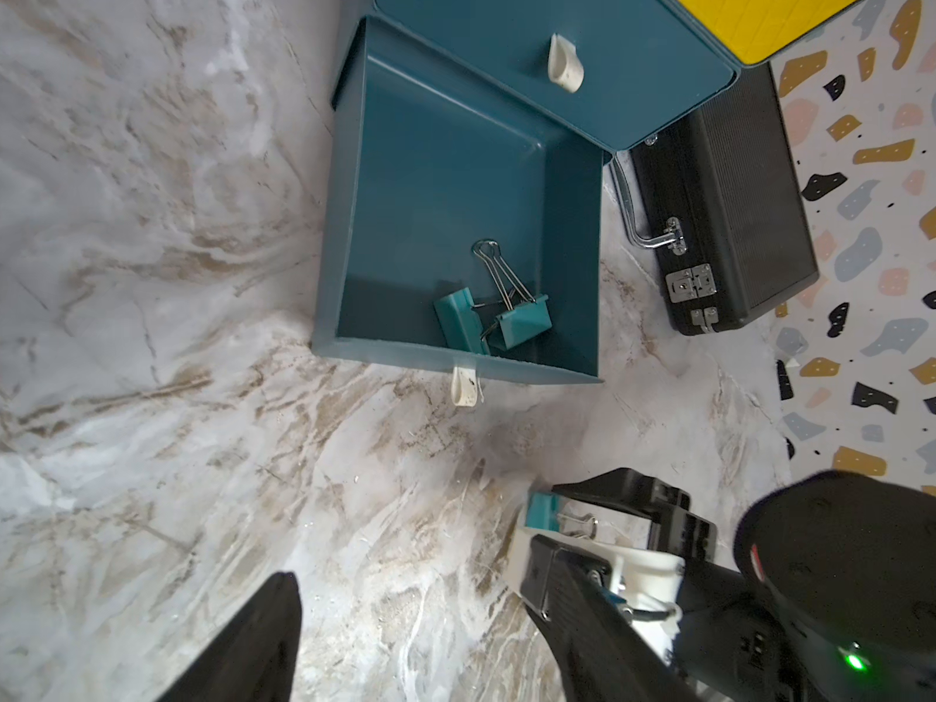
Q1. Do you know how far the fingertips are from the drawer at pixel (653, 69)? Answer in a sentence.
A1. I estimate 9.8 inches.

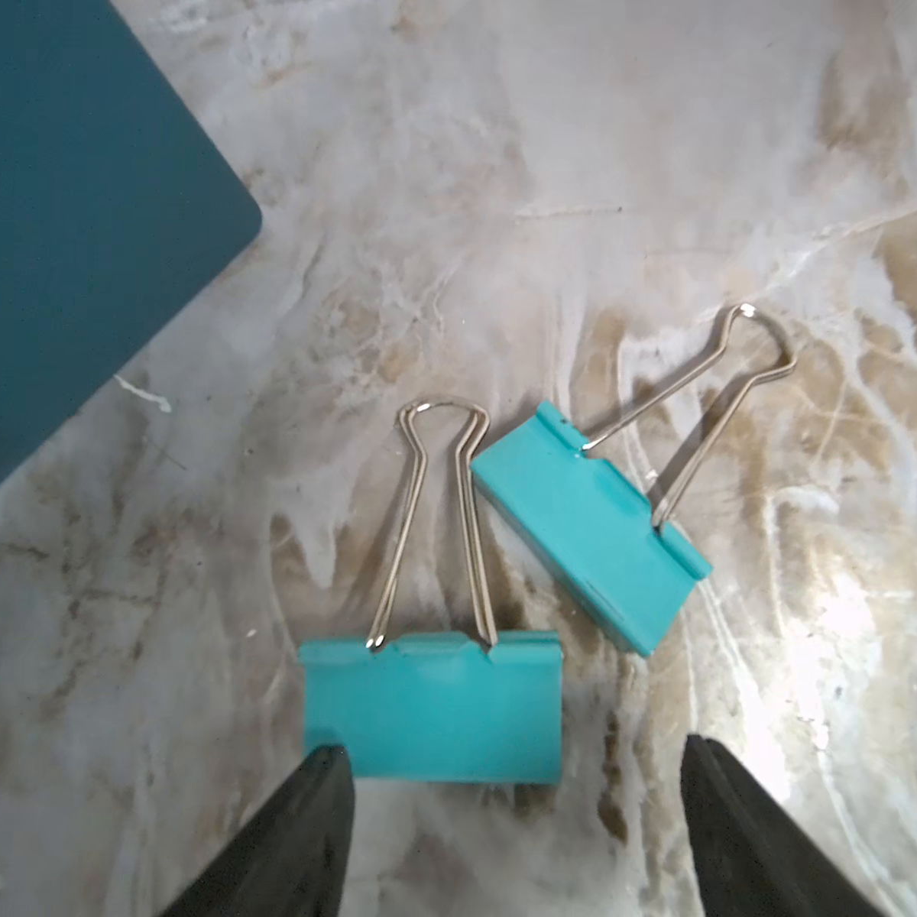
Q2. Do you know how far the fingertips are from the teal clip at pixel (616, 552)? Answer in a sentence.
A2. I estimate 1.7 inches.

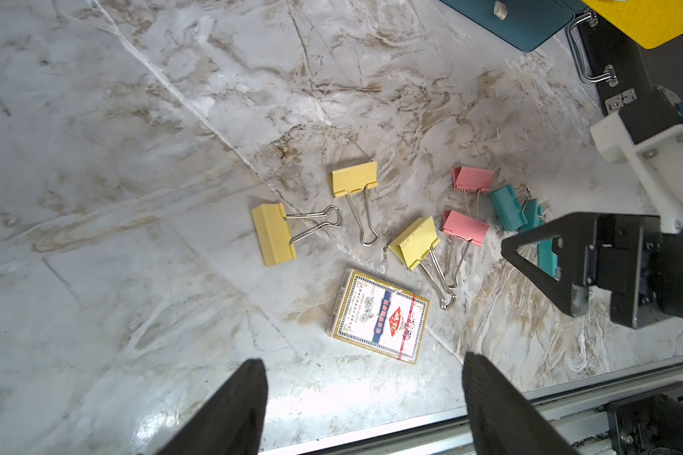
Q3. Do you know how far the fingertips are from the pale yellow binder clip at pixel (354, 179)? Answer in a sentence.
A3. I estimate 8.4 inches.

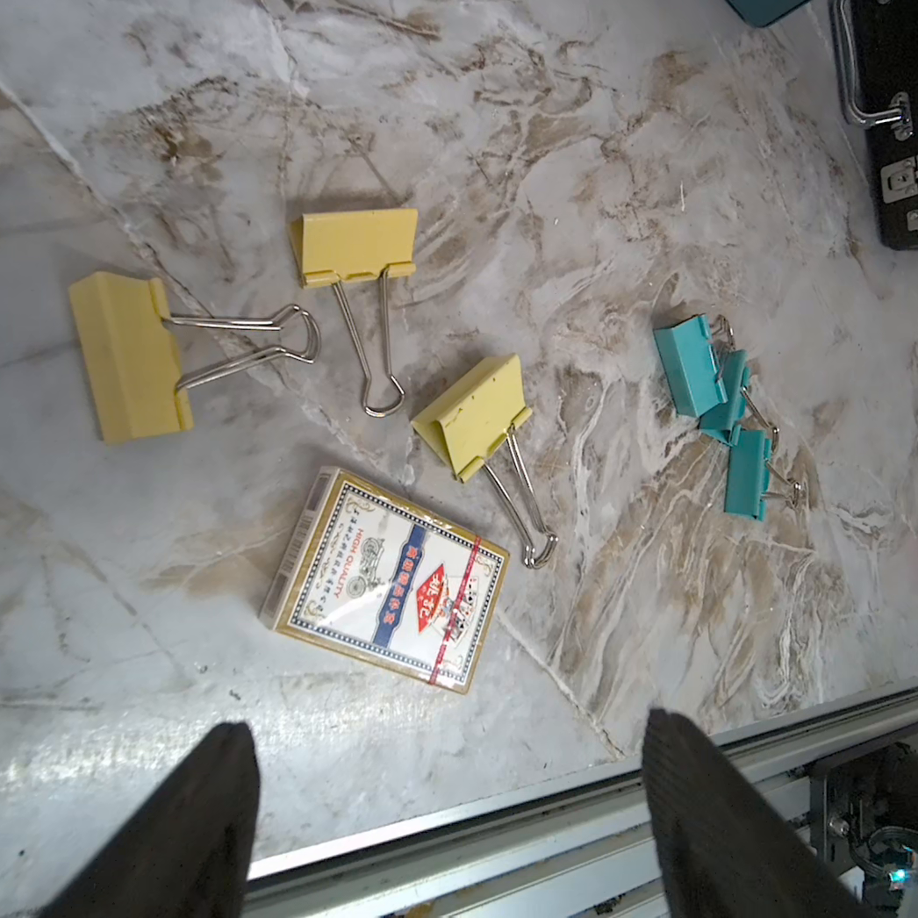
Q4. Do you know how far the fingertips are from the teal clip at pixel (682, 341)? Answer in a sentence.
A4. I estimate 10.9 inches.

